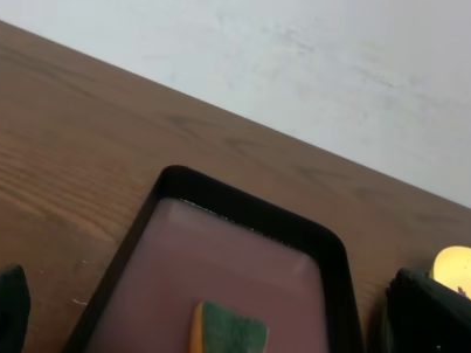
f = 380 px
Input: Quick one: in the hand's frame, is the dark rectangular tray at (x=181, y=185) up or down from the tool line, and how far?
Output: Move the gripper 0.119 meters down.
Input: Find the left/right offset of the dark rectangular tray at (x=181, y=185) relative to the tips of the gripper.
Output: 0.027 meters left or so.
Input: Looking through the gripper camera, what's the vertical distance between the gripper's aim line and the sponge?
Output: Approximately 0.143 meters down.
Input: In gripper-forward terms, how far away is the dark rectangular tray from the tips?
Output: 0.249 meters in the pointing direction.
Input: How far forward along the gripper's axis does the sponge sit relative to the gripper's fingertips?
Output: Around 0.099 meters to go.
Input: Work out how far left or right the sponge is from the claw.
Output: Best guess: 0.013 meters right.
